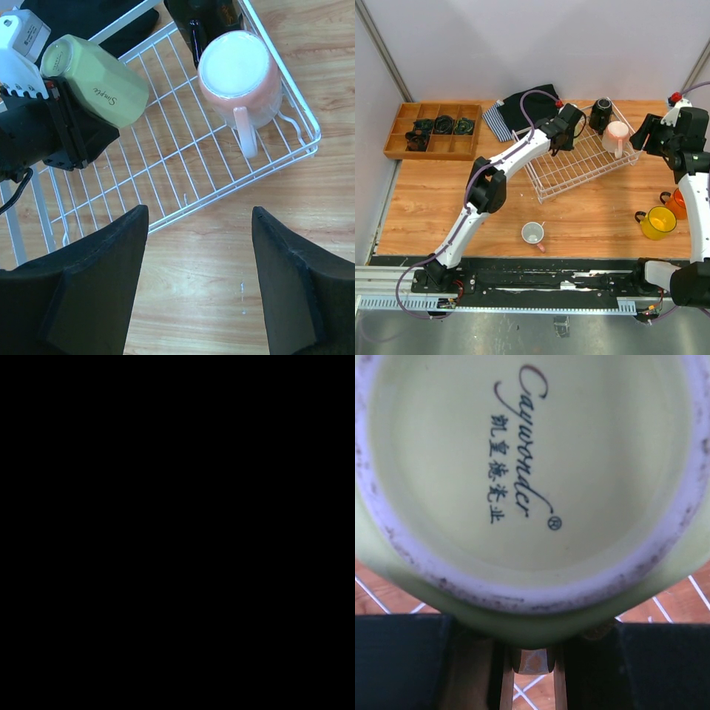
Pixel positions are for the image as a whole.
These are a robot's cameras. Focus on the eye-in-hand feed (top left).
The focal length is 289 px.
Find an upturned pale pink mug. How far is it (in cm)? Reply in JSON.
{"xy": [237, 74], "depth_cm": 28.6}
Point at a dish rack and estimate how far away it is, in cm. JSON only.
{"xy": [162, 170], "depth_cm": 44.7}
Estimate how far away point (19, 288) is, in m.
0.050
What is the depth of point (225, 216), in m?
0.409
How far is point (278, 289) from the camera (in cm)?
9.2
